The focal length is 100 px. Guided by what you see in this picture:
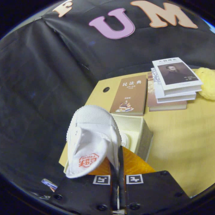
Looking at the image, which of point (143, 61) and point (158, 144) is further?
point (143, 61)

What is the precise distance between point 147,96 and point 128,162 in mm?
381

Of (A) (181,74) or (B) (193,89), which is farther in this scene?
(A) (181,74)

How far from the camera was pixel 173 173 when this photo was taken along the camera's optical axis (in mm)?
195

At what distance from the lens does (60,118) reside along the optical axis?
681mm

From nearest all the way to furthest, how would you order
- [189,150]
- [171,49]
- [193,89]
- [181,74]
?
[189,150] → [193,89] → [181,74] → [171,49]

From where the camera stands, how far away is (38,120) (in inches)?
21.51

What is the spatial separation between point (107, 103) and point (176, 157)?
1.634ft

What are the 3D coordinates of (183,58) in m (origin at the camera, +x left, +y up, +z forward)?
(-0.544, 0.433, 0.464)

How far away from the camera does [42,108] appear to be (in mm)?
580

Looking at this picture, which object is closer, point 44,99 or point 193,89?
point 193,89

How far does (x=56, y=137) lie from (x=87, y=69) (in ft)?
2.544

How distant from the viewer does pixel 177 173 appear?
0.187m

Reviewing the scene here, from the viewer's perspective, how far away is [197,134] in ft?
0.740

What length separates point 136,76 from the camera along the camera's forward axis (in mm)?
560

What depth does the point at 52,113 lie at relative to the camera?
0.636 metres

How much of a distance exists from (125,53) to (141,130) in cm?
72.9

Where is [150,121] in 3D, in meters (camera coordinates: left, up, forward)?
(-0.174, -0.063, 0.370)

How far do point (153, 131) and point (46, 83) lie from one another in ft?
2.460

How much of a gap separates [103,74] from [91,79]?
0.141 m

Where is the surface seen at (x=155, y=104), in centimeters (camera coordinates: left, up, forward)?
(-19.3, 1.5, 36.7)

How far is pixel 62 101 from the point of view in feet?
2.302

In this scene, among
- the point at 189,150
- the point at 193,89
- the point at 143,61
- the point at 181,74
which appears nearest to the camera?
the point at 189,150
